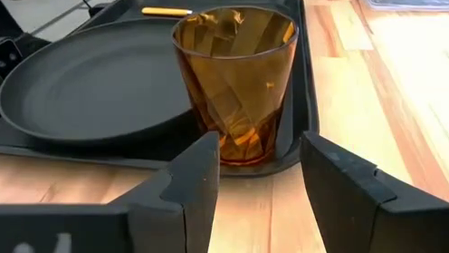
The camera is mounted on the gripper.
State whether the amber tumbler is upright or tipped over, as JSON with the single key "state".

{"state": "upright"}

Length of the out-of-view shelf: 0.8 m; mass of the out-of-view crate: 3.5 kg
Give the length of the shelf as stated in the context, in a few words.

0.8 m

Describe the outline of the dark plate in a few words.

Round, with a smooth rim

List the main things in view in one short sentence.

An amber tumbler, a dark plate, a black tray and dark gripper fingers are in view over a wooden surface.

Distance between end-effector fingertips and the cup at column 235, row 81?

8.2 cm

